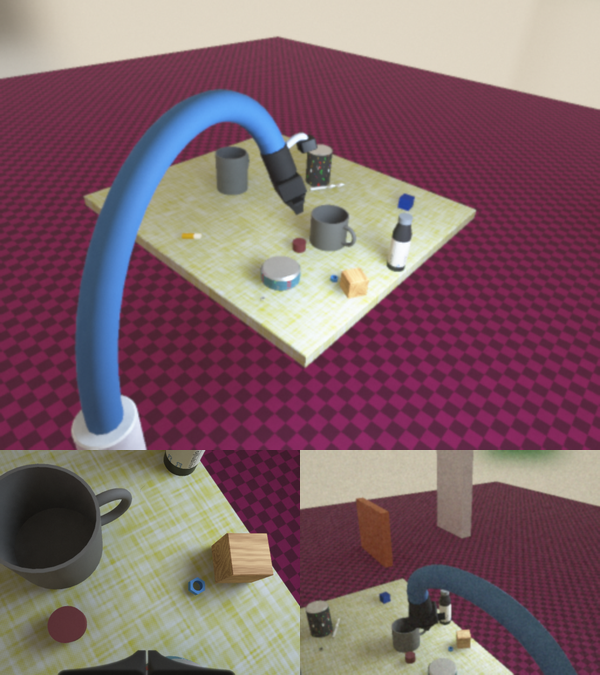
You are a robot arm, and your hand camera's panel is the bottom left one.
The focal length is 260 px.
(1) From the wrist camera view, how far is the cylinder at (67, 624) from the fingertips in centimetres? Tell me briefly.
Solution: Right now, the cylinder at (67, 624) is 13.1 centimeters from the gripper tips.
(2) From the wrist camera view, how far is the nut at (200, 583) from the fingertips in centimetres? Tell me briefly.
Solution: Right now, the nut at (200, 583) is 16.7 centimeters from the gripper tips.
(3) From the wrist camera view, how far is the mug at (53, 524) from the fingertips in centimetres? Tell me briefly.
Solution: Right now, the mug at (53, 524) is 20.0 centimeters from the gripper tips.
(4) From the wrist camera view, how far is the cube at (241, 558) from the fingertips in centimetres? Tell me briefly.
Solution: Right now, the cube at (241, 558) is 16.6 centimeters from the gripper tips.
